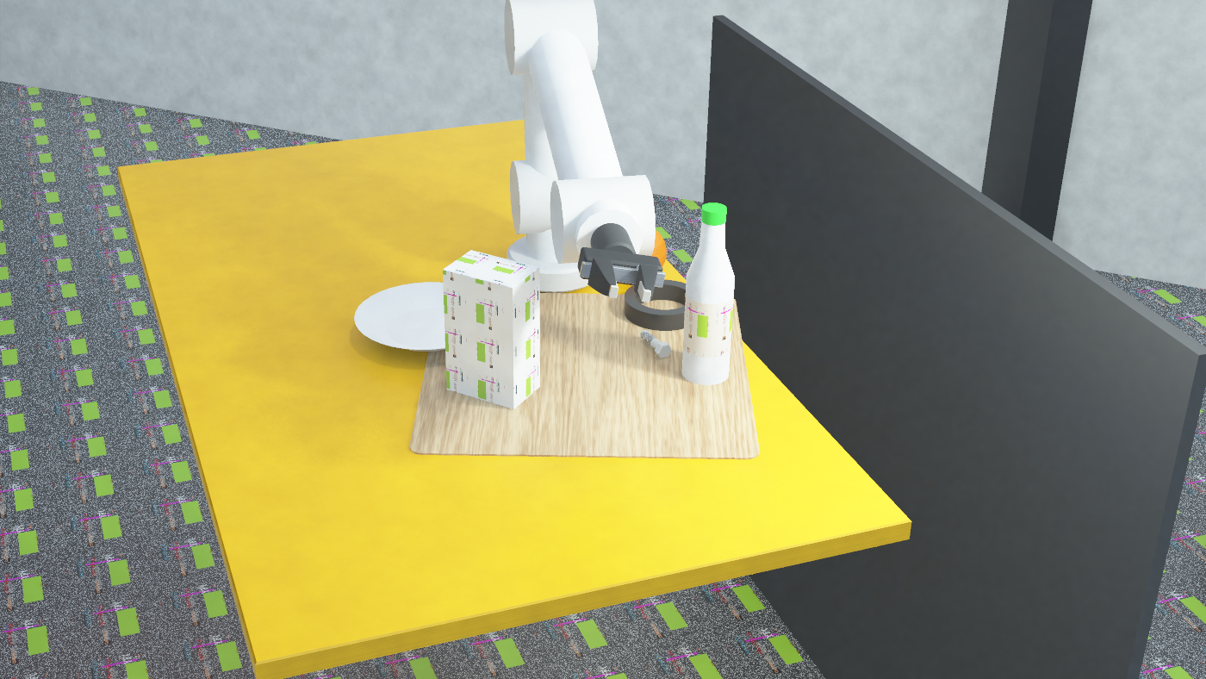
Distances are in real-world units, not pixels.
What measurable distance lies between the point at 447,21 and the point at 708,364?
119.56 inches

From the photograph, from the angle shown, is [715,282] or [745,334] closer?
[715,282]

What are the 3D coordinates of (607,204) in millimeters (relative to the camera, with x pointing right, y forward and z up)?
(6, 1884, 160)

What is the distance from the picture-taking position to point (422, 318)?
2141 millimetres

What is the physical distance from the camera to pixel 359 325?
2081mm

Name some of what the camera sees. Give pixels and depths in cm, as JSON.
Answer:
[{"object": "box", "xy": [492, 328], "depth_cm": 190.5}]

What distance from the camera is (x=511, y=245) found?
7.488 ft

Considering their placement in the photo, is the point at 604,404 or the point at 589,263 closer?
the point at 589,263

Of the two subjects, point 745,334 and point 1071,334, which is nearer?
point 1071,334

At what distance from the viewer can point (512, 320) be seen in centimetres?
188.5

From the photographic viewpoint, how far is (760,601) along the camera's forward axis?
305.9cm

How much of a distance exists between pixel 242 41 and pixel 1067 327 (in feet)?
12.093

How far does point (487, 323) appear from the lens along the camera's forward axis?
1905 millimetres

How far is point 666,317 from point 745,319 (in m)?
0.852

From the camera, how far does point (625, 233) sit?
6.106 feet

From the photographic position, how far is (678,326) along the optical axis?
213.0 cm

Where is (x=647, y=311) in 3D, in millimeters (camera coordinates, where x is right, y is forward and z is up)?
(59, 2126, 38)

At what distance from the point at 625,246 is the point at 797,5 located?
2718mm
